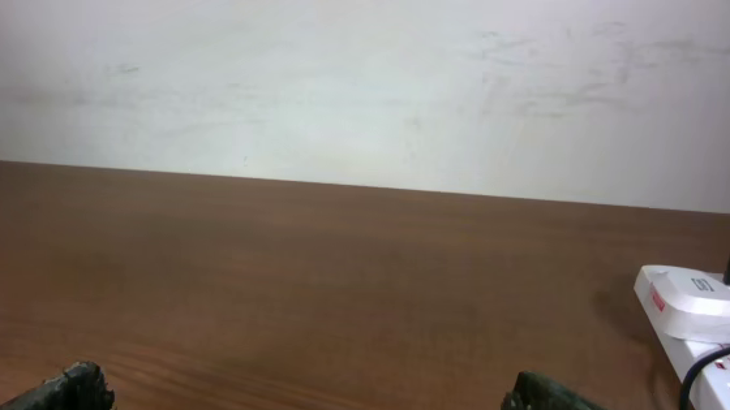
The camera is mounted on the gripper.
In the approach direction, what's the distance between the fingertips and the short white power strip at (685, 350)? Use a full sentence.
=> The along-axis distance from the fingertips to the short white power strip at (685, 350) works out to 162 millimetres.
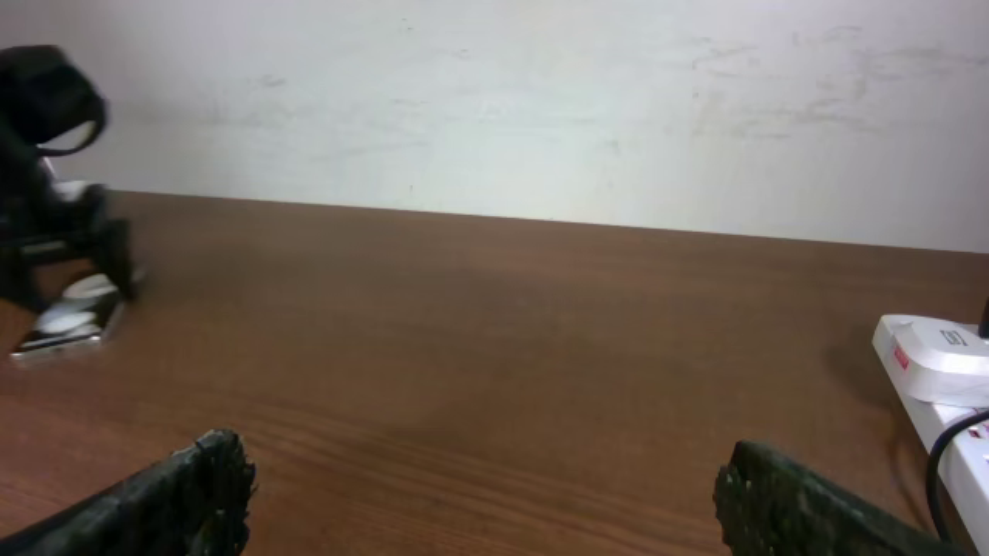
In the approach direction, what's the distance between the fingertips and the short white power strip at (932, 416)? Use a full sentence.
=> The along-axis distance from the fingertips to the short white power strip at (932, 416) works out to 162 millimetres.
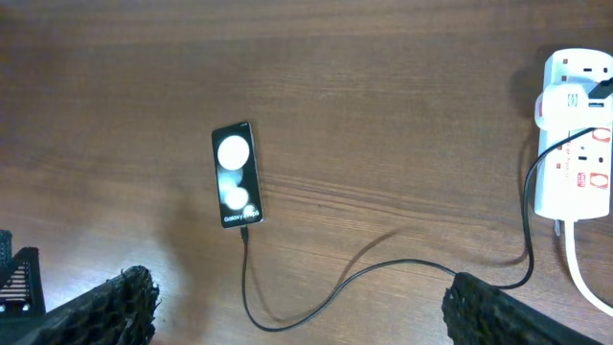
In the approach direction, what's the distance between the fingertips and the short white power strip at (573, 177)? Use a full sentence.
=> The along-axis distance from the fingertips to the short white power strip at (573, 177) works out to 249 millimetres.
